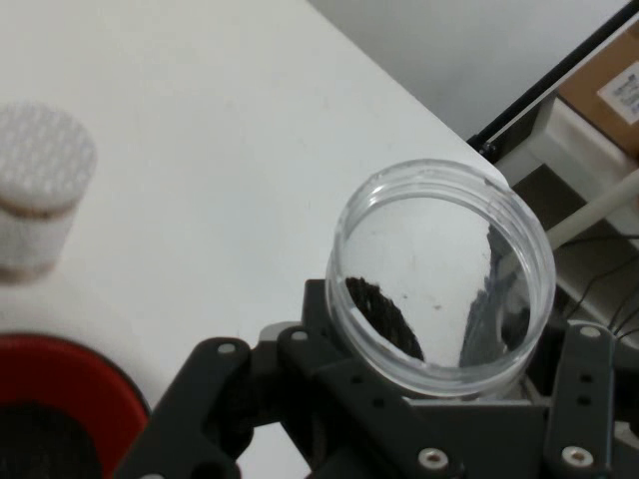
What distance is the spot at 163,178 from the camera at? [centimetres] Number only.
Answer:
53.6
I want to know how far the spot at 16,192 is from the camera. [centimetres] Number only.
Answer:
34.0
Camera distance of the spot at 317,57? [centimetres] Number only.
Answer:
74.7
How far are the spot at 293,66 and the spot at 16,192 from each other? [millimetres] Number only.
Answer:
435
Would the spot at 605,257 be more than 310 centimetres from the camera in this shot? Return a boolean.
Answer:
False
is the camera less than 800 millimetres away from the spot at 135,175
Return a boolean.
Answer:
True
